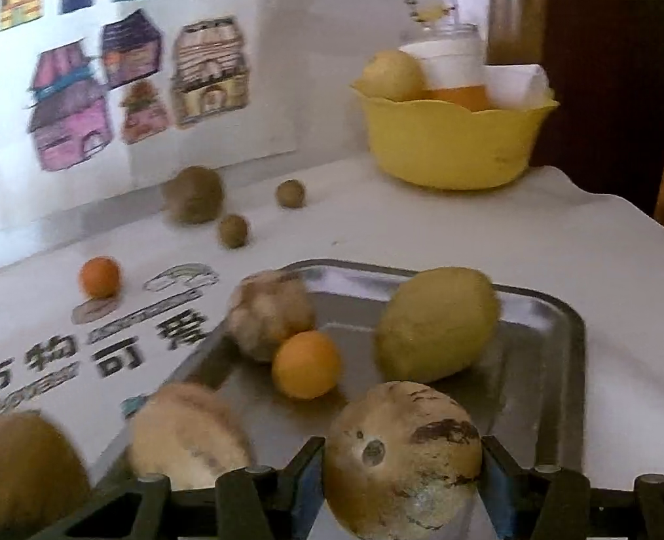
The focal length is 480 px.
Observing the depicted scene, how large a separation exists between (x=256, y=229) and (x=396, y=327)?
0.737 feet

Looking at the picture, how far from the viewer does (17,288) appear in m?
0.367

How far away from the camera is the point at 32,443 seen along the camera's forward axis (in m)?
0.131

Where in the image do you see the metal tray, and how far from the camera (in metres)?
(555,339), 0.257 metres

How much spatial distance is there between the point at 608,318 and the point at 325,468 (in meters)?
0.248

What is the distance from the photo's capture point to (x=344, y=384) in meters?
0.252

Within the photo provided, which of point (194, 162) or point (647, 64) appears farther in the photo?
point (647, 64)

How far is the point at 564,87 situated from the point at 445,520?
57.3cm

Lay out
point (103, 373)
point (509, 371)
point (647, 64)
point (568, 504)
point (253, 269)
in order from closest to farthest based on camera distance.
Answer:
1. point (568, 504)
2. point (509, 371)
3. point (103, 373)
4. point (253, 269)
5. point (647, 64)

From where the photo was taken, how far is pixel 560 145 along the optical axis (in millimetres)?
568

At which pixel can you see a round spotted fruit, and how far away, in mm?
(403,460), 114 mm

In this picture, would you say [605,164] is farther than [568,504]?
Yes

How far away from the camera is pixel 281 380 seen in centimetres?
23.6

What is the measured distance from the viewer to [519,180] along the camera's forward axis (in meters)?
0.501

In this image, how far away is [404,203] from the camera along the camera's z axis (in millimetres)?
456

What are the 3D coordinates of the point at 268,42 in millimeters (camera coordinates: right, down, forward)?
(-70, -233, 461)

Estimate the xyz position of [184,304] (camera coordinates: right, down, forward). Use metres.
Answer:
(-0.103, 0.022, 0.330)

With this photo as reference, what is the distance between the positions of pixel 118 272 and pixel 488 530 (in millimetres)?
303

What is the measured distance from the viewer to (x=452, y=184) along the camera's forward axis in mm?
456
